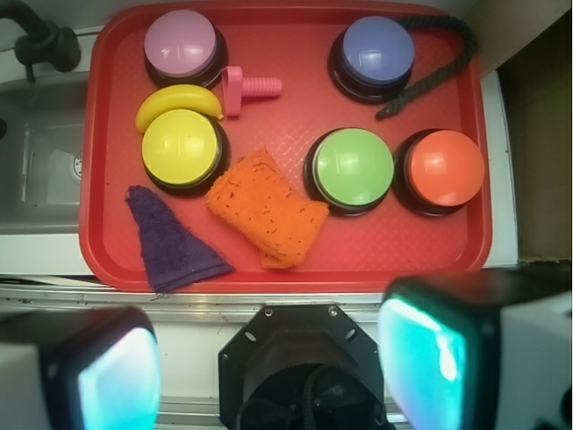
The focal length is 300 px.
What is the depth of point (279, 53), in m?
0.31
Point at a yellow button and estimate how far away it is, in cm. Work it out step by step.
Location: (181, 148)
Edge pixels: (182, 109), (182, 190)
Apparent span = 190 - 109 = 81 px
Real span ≈ 7.4 cm
Distance = focal length * real span / apparent span = 300 * 7.4 / 81 = 27.4 cm
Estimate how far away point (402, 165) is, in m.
0.28
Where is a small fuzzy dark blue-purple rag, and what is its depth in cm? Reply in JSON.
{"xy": [171, 241], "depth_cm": 27.5}
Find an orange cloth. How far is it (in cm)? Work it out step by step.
Location: (267, 207)
Edge pixels: (228, 169), (309, 250)
Apparent span = sqrt((309 - 228)^2 + (250 - 169)^2) = 115 px
Real span ≈ 10.1 cm
Distance = focal length * real span / apparent span = 300 * 10.1 / 115 = 26.3 cm
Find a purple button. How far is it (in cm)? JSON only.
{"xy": [376, 51], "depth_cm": 27.9}
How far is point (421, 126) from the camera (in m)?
0.30
